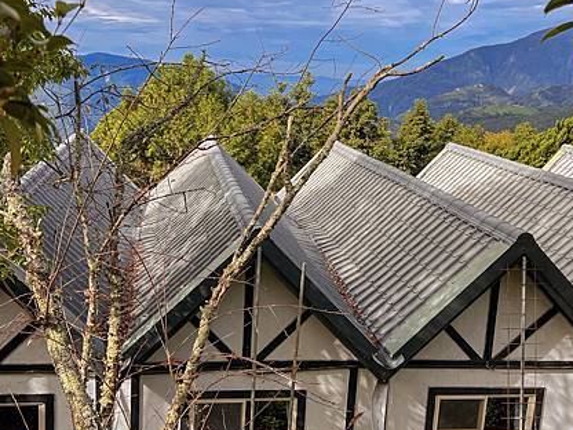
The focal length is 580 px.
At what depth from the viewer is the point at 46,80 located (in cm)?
448

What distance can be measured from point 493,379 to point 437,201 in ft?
9.25

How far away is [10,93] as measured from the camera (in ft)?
4.16

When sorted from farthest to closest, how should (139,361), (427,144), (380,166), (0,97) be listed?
(427,144) > (380,166) > (139,361) > (0,97)

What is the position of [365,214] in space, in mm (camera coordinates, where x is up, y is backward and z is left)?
(16, -9865, -1368)

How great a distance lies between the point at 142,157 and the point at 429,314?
3.31 m

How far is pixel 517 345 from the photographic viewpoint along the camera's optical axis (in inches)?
253

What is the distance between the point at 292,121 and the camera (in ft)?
12.4

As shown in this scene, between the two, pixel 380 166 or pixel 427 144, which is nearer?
pixel 380 166

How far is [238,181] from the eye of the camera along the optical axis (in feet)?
35.0

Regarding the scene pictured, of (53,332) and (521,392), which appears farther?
(521,392)

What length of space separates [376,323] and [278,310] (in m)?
1.15

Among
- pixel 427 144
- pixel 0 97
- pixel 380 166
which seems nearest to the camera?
pixel 0 97

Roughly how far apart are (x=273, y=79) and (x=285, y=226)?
4.95 metres

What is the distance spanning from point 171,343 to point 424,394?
288 centimetres

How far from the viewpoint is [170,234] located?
906 cm

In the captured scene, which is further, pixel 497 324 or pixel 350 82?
pixel 497 324

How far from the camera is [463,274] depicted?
6.16m

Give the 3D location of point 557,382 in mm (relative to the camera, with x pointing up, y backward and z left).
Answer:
(-1922, -6589, -3117)

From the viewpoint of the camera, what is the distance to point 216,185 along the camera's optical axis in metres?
9.70

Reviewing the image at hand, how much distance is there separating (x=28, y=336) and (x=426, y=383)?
4.38 m

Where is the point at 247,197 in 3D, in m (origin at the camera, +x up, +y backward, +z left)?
(0.26, -8.69, 0.58)

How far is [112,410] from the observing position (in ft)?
13.5
